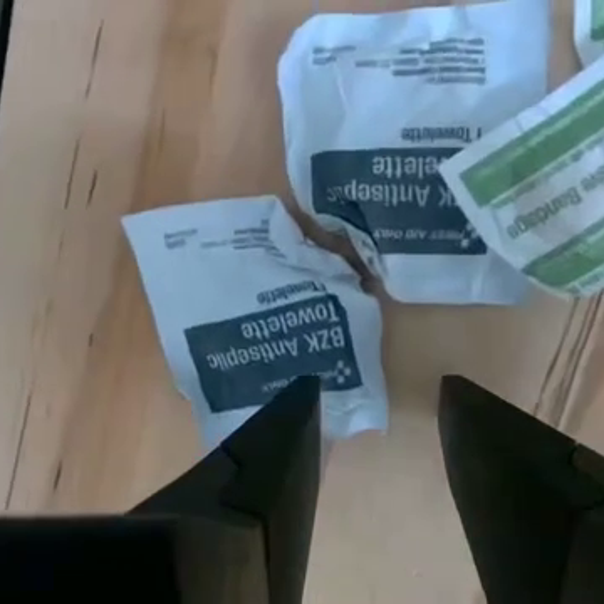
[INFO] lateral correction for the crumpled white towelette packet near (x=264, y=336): left
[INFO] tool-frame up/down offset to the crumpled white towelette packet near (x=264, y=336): 1 cm up
